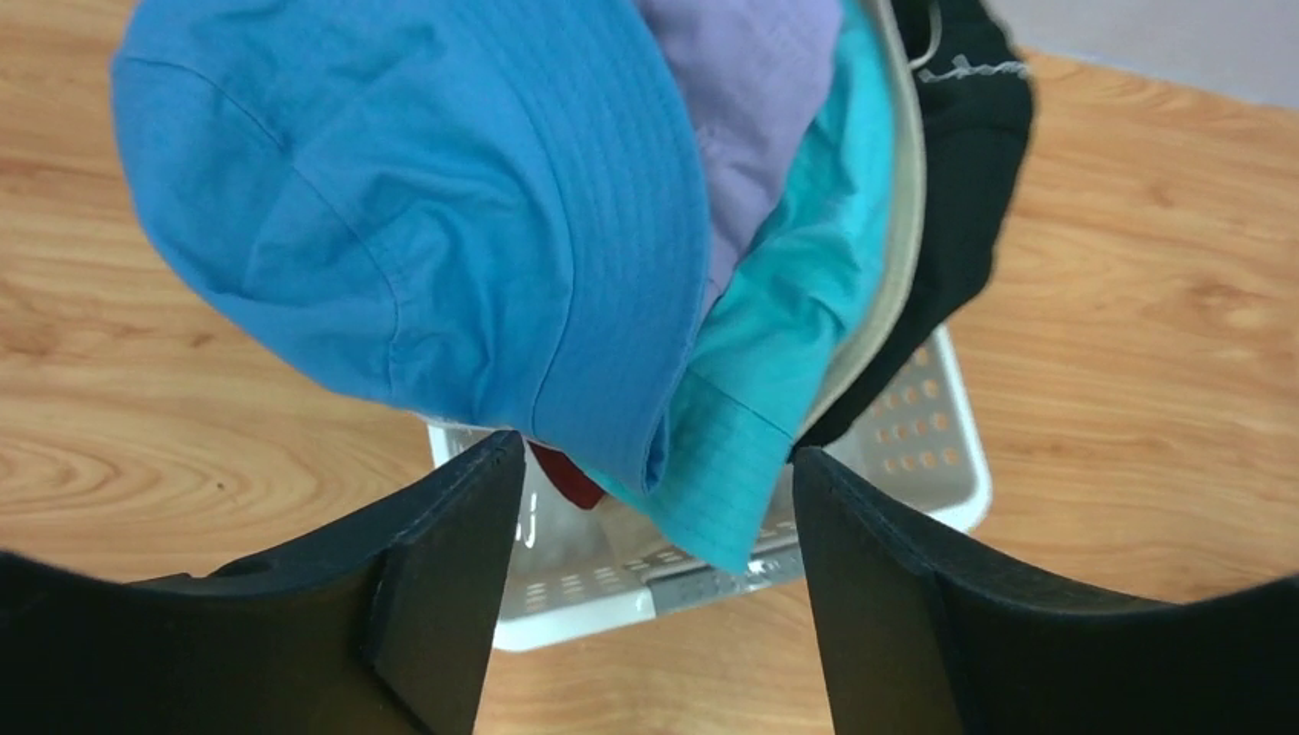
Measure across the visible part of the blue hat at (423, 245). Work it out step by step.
Real span ≈ 17.8 cm
Opposite edges: (155, 245), (710, 245)
Span in the image = 710 - 155 = 555 px
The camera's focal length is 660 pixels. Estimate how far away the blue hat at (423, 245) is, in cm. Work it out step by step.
Distance from the camera = focal length * real span / span in the image = 660 * 17.8 / 555 = 21.2 cm
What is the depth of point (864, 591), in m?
0.097
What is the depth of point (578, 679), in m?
0.303
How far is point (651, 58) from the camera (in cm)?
20.9
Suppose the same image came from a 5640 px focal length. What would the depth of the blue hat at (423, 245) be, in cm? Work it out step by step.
Distance from the camera = focal length * real span / span in the image = 5640 * 17.8 / 555 = 180.9 cm
